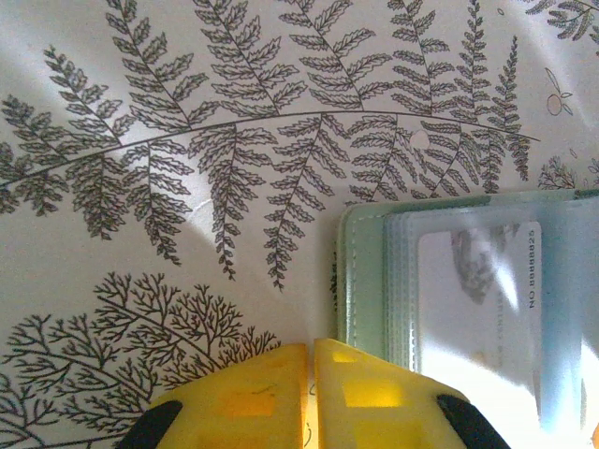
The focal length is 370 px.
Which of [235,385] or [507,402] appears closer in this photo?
[235,385]

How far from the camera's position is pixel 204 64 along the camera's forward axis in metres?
0.081

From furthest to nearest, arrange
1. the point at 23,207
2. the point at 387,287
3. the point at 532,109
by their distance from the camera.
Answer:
1. the point at 532,109
2. the point at 387,287
3. the point at 23,207

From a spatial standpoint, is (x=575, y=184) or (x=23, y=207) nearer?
(x=23, y=207)

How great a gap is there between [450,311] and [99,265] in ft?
0.281

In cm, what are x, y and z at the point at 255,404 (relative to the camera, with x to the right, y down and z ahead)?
(-0.9, 3.6, 7.3)

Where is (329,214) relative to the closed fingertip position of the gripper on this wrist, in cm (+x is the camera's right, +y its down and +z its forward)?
(0.5, -3.7, 0.2)

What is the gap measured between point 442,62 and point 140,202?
0.313ft

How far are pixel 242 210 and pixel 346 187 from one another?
29mm

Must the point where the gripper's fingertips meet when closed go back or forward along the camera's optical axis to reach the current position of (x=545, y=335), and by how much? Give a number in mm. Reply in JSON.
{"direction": "forward", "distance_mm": 27}

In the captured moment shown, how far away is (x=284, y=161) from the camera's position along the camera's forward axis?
3.54 inches

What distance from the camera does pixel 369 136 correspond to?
0.100 metres

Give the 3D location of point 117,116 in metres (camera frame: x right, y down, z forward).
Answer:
(-0.038, -0.022, 0.074)

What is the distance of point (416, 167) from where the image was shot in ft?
0.353

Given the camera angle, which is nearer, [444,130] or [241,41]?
[241,41]

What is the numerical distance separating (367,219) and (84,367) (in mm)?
71

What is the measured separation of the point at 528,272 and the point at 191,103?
10.8 cm

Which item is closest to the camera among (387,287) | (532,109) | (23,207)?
(23,207)

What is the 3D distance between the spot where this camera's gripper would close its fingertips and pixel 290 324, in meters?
0.011

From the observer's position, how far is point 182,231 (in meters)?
0.080

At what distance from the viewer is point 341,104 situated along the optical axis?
0.096 metres

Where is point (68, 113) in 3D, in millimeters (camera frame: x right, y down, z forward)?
(-46, -22, 70)

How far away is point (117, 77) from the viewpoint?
0.074 meters

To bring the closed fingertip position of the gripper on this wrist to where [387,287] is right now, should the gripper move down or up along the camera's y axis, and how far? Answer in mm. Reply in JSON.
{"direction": "up", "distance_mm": 18}

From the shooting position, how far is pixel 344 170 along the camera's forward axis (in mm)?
97

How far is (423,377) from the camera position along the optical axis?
7.0 cm

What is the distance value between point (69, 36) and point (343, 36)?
6.3 centimetres
